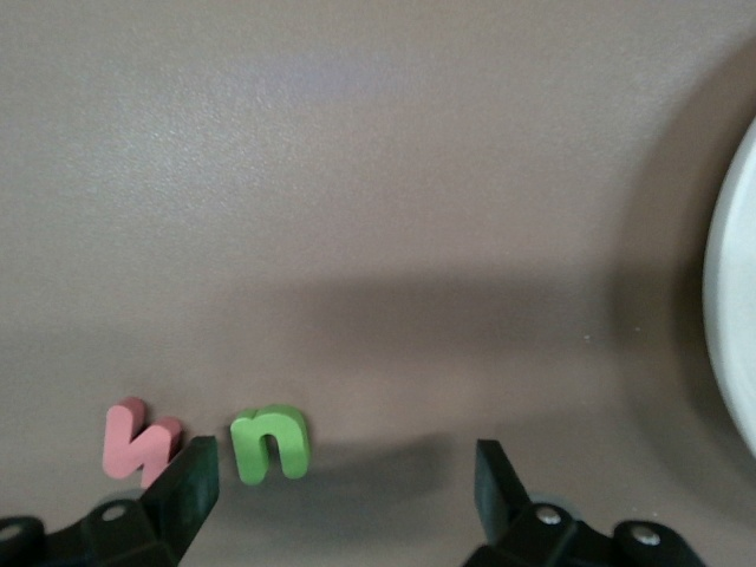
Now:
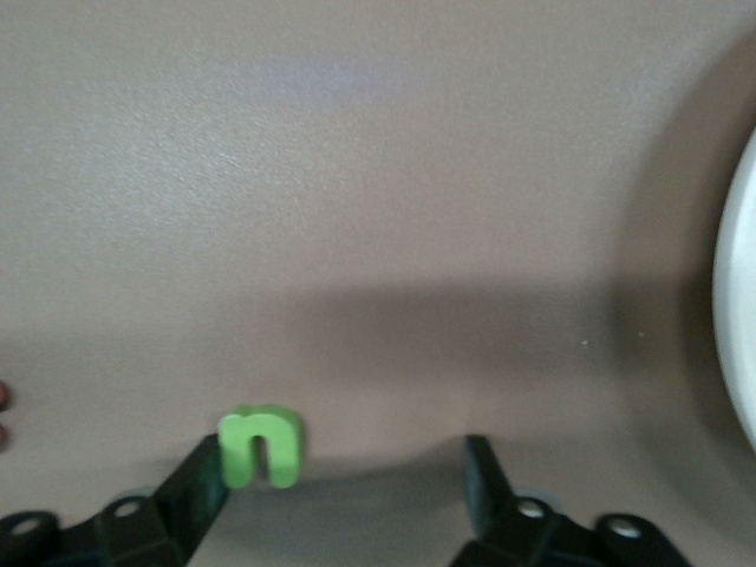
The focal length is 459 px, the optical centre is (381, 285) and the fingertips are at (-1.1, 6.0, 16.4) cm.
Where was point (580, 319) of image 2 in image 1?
[582, 315]
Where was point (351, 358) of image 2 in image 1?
[358, 349]
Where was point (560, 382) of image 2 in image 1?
[563, 372]
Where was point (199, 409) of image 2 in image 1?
[204, 405]
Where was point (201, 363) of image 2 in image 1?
[208, 359]
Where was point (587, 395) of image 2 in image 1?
[588, 385]
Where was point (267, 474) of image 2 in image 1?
[278, 468]
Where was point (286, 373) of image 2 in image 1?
[293, 368]
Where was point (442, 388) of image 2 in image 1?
[448, 377]
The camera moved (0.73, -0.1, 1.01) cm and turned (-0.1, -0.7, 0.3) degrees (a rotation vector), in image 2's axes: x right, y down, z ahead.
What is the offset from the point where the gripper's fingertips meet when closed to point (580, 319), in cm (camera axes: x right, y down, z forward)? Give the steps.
In image 1: (582, 315)
Lens distortion: small
Without the rotation = (582, 315) rotated by (0.1, 0.7, -0.3) degrees = (589, 313)
Disparity in x = 589 - 580 = 9 px, too small to triangulate
Depth by eye ~ 14.5 cm
Right of the camera = (x - centre x) * depth / focal length = (580 - 381) * 14.5 / 459 = 6.3 cm
Down from the camera = (y - centre y) * depth / focal length = (319 - 285) * 14.5 / 459 = 1.1 cm
From the fingertips = (right, down, depth) - fingertips = (6.3, 1.1, 14.5) - (-1.1, 6.0, 16.4) = (7.4, -4.9, -1.9) cm
Is that point where the fingertips would close? no
